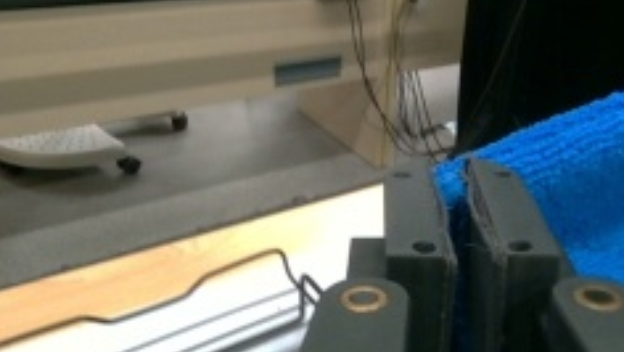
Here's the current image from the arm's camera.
Can you tell me whether point (x=220, y=112) or point (x=503, y=207) is closer to the camera? -> point (x=503, y=207)
Depth to point (x=149, y=96), please. Report lengths in m. Digits only. -> 1.45
From where this photo was taken, how far away is point (x=432, y=284) (m)? Digits only. -> 0.08
Let me know the depth of point (x=218, y=75). Report lengths in m. Digits only. -> 1.50
How far from the camera would you say point (x=104, y=186) is (m)? Digits only. -> 1.77
Work out how far point (x=133, y=51) is from the camera's viewpoint. Report lengths in m. Digits only. -> 1.39
